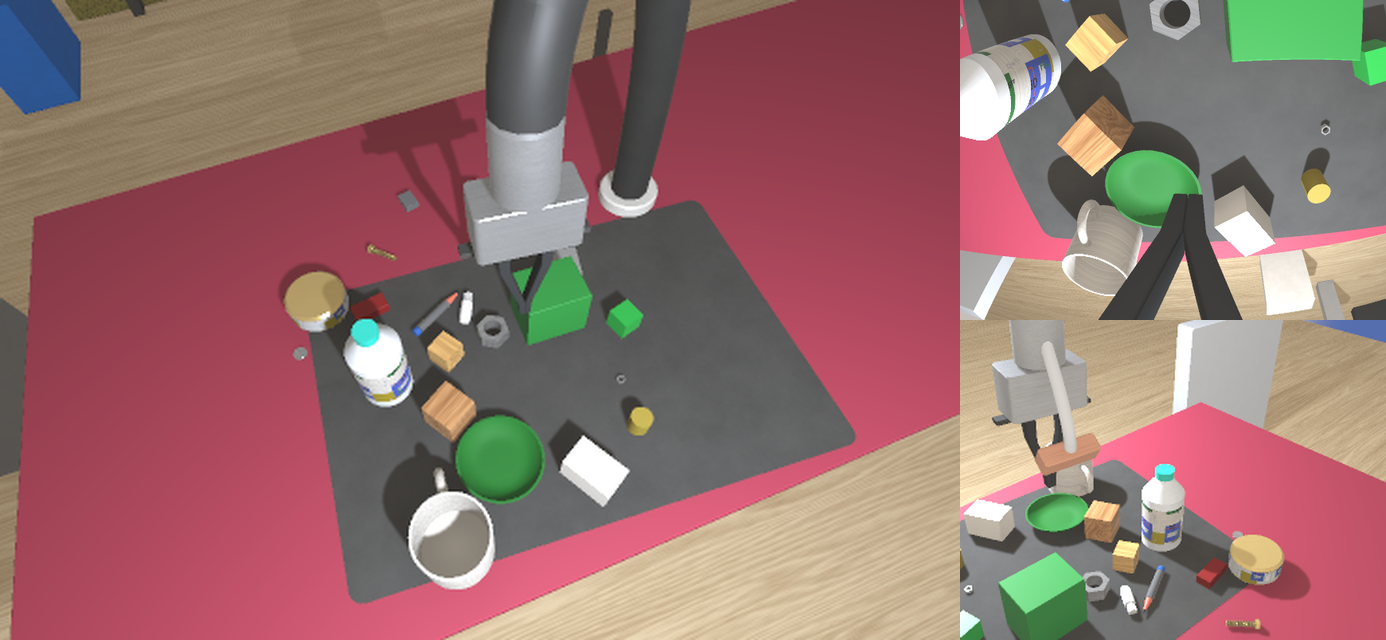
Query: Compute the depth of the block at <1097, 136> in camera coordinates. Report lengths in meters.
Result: 0.235 m
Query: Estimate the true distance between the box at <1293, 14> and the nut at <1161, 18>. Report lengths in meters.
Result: 0.110 m
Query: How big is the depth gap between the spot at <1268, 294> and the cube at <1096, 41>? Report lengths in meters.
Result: 1.122 m
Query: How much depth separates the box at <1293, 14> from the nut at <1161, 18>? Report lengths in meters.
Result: 0.071 m
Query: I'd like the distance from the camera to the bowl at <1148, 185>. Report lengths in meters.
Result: 0.311 m
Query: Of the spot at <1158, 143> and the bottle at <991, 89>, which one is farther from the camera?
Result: the spot at <1158, 143>
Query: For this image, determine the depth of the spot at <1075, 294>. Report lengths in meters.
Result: 2.203 m
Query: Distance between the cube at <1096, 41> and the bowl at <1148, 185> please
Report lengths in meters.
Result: 0.168 m
